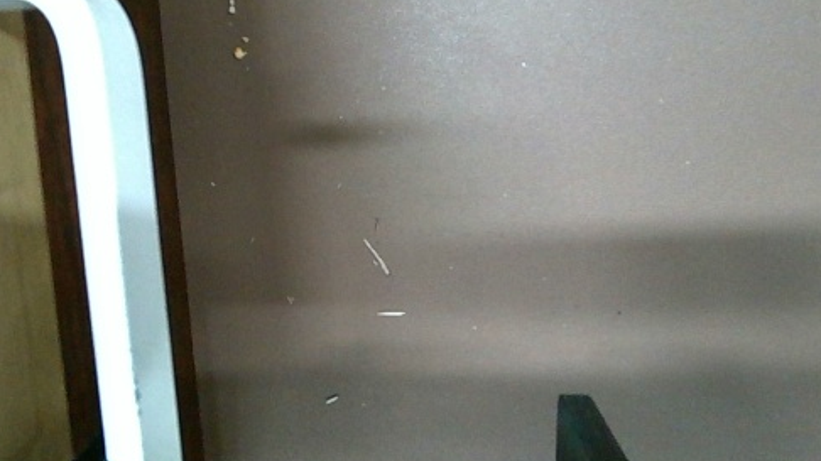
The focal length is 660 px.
[request] Camera distance of the handle @ (92,27)? Reply in plain English.
[reply] The distance between the camera and the handle @ (92,27) comes out to 4.4 inches.
[request] The gripper needs to line up with the handle @ (92,27); what side-to-side move does that take? Reply in plain English.
[reply] With respect to the gripper tips, the lateral displacement of the handle @ (92,27) is 1.7 inches to the left.
[request] Identify whether the end effector should move up or down in the wrist image to point at the handle @ (92,27). Reply in plain English.
[reply] To be aimed dead at the handle @ (92,27), I should move in my camera view up.
